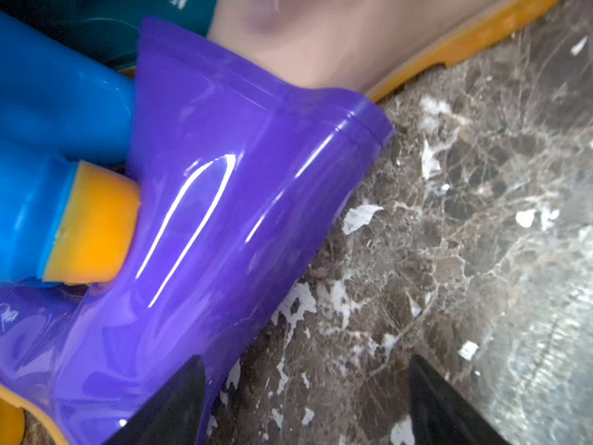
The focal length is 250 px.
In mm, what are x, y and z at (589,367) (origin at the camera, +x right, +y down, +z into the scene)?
(122, 56, 101)

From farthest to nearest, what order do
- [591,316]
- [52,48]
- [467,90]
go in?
[52,48] → [467,90] → [591,316]

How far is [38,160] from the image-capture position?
0.112 meters

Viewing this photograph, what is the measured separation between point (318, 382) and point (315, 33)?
177 millimetres

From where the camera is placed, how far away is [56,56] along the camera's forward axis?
160mm

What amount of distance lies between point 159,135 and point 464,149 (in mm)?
160

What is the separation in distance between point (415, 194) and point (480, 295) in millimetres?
57

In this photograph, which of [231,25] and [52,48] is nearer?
[231,25]

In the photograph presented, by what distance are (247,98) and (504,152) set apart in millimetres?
128

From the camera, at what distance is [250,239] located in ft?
0.387

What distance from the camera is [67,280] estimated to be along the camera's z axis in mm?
126

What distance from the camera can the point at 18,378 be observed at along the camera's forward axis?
0.175m

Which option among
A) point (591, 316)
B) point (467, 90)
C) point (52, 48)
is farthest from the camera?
point (52, 48)

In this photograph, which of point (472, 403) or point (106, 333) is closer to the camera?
point (472, 403)

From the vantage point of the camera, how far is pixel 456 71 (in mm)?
136

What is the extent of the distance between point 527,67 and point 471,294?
10.8 cm

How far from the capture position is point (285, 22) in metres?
0.116

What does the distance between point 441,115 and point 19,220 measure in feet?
0.657

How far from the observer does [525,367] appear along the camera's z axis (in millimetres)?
111

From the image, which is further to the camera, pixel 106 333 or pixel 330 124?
pixel 106 333

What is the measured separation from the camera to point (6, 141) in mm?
111

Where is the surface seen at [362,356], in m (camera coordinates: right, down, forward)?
(0.038, 0.073, 0.146)

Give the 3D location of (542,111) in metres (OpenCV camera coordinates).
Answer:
(0.117, -0.049, 0.117)
